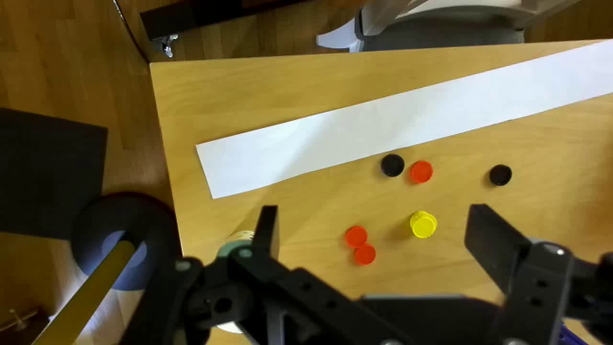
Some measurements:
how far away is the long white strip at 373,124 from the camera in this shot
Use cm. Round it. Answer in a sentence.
The depth of the long white strip at 373,124 is 47 centimetres.
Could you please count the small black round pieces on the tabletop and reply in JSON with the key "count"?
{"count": 2}
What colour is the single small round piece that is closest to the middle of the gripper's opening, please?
That small round piece is yellow.
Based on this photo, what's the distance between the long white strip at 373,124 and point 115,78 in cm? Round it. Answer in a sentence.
Point 115,78 lies at a distance from the long white strip at 373,124 of about 98 centimetres.
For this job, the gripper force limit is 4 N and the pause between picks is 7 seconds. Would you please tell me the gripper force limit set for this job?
The gripper force limit for this job is 4 N.
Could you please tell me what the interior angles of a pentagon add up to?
The interior angles of a pentagon add up to 540 degrees.
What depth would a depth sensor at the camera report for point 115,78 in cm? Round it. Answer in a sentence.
The distance from the camera to point 115,78 is 112 centimetres.
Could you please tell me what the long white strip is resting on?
The long white strip is resting on a wooden table.
